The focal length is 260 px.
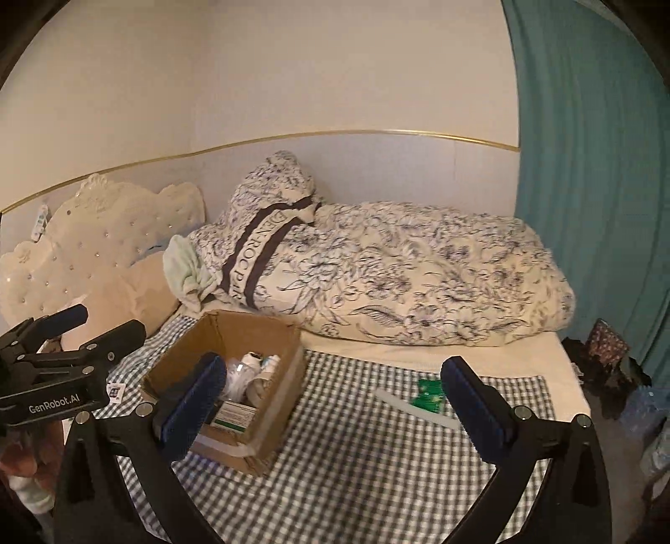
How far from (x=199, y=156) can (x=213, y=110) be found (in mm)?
353

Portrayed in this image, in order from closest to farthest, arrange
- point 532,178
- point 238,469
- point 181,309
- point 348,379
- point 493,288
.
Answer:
point 238,469 → point 348,379 → point 493,288 → point 181,309 → point 532,178

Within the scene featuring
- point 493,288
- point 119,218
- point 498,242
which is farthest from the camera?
point 119,218

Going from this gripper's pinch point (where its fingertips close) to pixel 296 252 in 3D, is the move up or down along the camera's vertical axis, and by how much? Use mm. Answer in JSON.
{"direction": "up", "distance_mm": 113}

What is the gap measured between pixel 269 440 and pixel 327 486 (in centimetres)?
12.4

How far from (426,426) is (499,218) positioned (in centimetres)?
75.2

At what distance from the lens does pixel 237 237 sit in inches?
28.75

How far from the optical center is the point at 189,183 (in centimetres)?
153.6

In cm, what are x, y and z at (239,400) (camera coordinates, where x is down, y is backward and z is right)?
(23.1, -44.1, -18.5)

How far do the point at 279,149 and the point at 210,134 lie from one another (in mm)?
615

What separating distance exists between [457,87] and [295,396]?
1366mm

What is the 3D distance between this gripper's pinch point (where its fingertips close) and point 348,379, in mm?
454

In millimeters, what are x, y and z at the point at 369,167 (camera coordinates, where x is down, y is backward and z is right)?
(-569, -1193, 172)

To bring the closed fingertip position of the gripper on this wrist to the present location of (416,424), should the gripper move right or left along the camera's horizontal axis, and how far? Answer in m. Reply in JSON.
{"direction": "right", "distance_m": 0.156}

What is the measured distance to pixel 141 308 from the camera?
0.644 metres

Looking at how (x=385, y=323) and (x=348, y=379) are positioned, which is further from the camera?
(x=385, y=323)

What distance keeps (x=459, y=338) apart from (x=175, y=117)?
2078mm

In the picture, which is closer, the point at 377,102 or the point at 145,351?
the point at 145,351

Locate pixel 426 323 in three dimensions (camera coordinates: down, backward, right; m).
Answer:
(0.102, -0.594, 0.222)

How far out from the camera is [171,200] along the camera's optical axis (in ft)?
4.563

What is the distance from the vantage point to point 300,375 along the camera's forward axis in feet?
1.587

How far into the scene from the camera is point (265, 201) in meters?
0.835

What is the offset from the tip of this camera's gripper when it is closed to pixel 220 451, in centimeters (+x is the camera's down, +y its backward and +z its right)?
(20.9, -15.8, -16.6)

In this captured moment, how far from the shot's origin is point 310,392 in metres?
0.515

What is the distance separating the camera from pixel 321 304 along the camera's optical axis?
643 mm

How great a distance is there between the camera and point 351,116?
1.110 metres

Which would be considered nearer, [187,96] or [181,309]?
[181,309]
